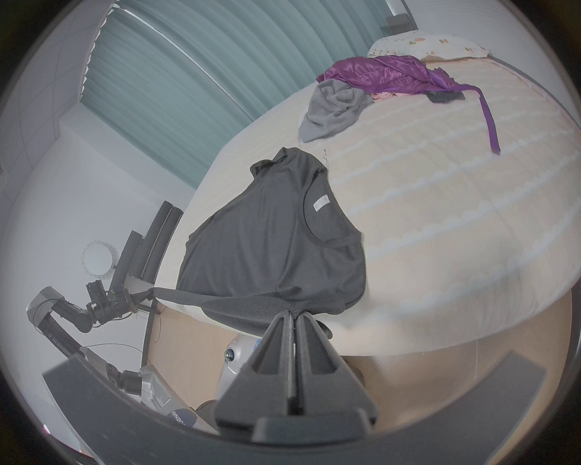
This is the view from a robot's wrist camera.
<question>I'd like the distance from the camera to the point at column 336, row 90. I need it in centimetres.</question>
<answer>About 31.8 cm</answer>
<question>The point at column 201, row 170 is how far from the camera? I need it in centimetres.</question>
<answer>About 210.4 cm</answer>
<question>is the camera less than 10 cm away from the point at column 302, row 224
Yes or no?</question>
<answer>No</answer>
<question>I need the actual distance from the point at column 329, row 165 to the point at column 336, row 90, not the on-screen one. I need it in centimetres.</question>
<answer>About 23.6 cm</answer>
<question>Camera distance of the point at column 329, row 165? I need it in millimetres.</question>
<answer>About 316 mm</answer>
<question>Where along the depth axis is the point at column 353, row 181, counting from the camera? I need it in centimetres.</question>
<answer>About 26.2 cm</answer>
